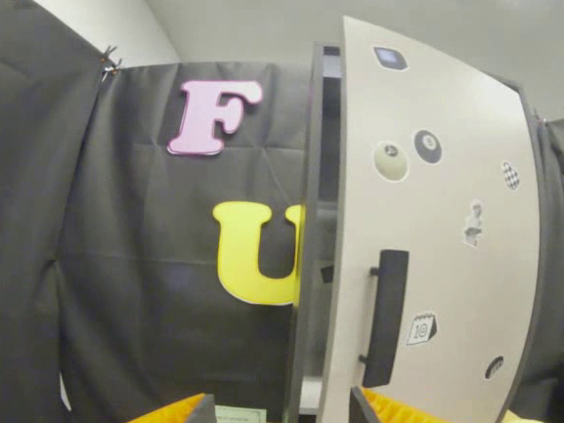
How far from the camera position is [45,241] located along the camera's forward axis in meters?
0.78

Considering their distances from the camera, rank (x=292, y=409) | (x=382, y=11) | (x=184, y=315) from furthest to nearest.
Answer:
(x=382, y=11)
(x=184, y=315)
(x=292, y=409)

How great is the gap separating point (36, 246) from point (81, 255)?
0.16m

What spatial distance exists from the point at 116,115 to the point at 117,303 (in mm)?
732

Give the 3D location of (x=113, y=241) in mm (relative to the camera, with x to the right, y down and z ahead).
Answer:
(-520, 95, 862)

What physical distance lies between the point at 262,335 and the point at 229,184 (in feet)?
1.70

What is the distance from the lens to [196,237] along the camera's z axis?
880 mm

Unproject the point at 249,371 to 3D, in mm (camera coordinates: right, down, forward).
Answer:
(-96, 528, 798)

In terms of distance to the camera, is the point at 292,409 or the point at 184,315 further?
the point at 184,315

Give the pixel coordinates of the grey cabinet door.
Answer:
(441,275)

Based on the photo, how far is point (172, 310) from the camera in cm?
82.4

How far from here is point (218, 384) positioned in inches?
30.87

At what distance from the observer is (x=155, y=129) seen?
0.97 meters

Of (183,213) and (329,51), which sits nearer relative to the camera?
(329,51)

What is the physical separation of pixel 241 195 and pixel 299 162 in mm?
215

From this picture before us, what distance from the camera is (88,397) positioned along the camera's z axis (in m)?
0.73

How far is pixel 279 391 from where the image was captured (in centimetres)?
78.8

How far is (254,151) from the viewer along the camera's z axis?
0.98 metres
